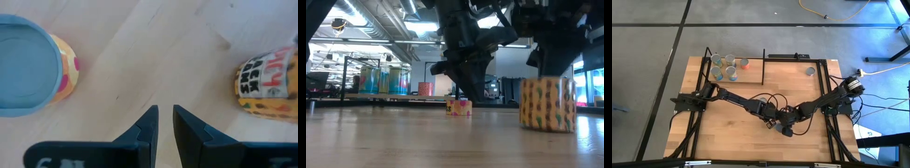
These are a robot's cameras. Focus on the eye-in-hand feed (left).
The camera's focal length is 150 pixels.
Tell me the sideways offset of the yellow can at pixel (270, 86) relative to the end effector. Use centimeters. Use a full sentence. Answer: The horizontal offset in the image from the tool tip to the yellow can at pixel (270, 86) is 7.4 cm right.
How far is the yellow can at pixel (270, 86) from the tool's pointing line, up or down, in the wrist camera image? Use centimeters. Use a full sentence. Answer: Viewed through the wrist-mounted camera, the yellow can at pixel (270, 86) is displaced vertically from the gripper's boresight by 1.9 cm up.
